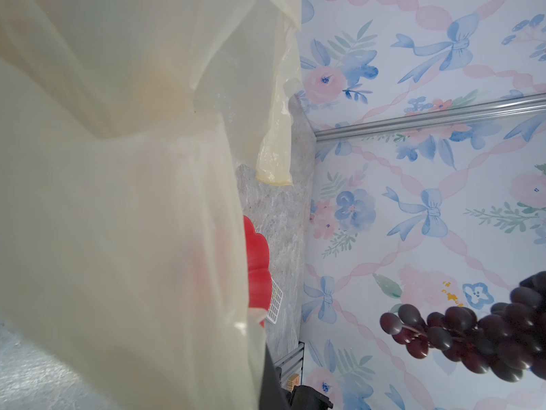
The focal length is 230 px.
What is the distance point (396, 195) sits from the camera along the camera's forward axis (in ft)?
2.633

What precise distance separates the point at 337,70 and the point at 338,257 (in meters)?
0.550

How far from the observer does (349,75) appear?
68.3 cm

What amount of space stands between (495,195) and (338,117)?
496mm

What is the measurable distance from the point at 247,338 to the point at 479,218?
84.9 cm

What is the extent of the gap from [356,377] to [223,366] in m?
0.825

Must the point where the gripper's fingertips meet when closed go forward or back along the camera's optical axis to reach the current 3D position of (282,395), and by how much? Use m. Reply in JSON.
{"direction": "back", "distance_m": 0.032}

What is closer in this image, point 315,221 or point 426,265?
point 426,265

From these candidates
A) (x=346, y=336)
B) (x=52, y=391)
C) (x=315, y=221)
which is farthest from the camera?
(x=315, y=221)

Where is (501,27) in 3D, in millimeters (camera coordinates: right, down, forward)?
(479, -351, 540)

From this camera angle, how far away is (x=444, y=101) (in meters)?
0.747

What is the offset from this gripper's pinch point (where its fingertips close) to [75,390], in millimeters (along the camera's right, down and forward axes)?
(-181, 113, 107)

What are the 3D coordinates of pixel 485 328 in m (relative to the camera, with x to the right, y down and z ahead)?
(0.174, 0.095, 0.203)

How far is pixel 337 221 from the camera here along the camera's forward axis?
2.827 feet

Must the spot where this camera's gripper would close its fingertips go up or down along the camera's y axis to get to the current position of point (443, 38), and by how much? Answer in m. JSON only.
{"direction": "up", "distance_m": 0.407}

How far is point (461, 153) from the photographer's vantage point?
758 mm

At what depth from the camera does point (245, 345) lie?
0.079 metres

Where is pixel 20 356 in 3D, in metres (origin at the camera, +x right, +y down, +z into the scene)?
(-0.206, 0.115, 0.166)

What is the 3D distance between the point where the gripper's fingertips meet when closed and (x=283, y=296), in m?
0.542

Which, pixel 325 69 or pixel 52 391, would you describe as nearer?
pixel 52 391

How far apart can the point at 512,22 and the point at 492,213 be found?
0.422m

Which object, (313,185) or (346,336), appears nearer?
(346,336)

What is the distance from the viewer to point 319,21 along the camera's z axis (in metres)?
0.543

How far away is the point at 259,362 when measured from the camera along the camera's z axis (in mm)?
72

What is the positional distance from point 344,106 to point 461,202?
443mm

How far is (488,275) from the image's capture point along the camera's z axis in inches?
25.82

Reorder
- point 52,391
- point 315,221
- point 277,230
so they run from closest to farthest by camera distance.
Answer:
1. point 52,391
2. point 277,230
3. point 315,221
